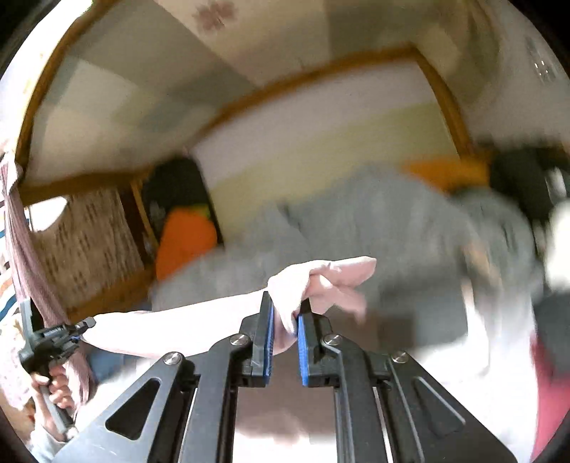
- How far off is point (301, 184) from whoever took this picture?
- 1103 millimeters
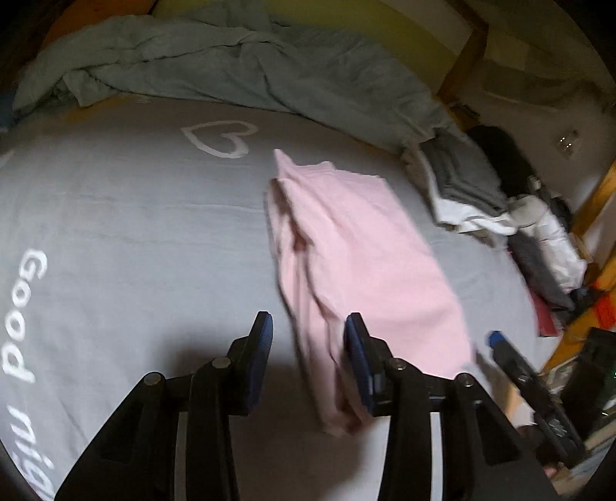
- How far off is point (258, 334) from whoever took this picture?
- 95 millimeters
